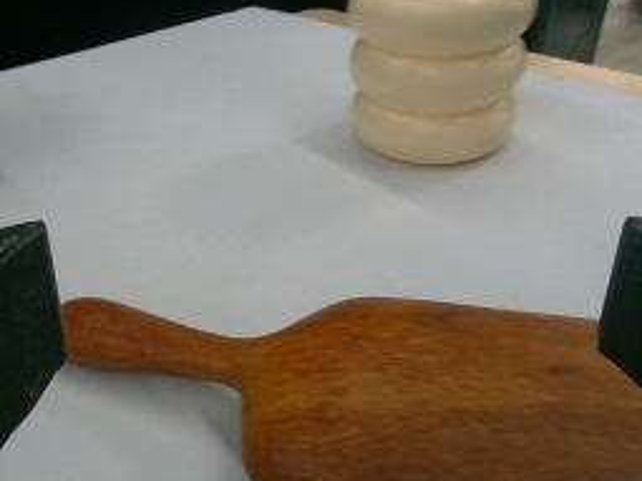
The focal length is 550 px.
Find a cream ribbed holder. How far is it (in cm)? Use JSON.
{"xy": [441, 11], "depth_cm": 27.5}
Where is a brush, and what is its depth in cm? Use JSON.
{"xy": [449, 429], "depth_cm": 13.4}
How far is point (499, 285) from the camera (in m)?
0.241
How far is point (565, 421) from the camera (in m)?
0.128
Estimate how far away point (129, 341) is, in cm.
19.8
